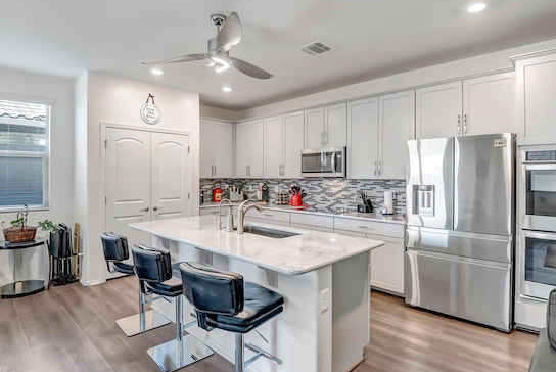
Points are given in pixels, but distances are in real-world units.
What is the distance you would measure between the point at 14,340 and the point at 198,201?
282 cm

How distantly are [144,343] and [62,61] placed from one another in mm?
3209

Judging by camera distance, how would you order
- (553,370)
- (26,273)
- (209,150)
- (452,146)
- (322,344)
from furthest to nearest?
(209,150) → (26,273) → (452,146) → (322,344) → (553,370)

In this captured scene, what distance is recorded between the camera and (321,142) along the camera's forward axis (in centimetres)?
470

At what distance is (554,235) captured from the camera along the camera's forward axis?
271cm

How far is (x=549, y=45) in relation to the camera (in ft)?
9.86

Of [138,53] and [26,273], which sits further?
[26,273]

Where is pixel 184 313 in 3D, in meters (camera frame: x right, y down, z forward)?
(-0.85, 1.15, 2.85)

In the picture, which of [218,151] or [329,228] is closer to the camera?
[329,228]

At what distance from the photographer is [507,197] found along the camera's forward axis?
2.88 m

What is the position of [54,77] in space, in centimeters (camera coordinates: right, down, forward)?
(-299, -146, 412)

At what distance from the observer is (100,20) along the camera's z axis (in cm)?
263

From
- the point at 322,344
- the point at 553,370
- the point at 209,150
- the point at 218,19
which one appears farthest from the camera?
the point at 209,150

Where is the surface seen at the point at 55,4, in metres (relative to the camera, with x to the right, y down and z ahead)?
(-1.72, -1.40, 2.36)

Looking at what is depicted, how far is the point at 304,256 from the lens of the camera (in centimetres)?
191

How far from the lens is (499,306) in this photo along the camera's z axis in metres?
2.92

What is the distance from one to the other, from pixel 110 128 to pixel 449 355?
14.4 feet

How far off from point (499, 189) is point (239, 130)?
13.9 ft

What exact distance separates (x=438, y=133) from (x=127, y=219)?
408 centimetres

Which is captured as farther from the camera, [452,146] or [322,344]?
[452,146]

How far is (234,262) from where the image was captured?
7.90 ft

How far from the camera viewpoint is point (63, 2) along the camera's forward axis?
2337 mm

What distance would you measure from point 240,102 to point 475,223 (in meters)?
4.07
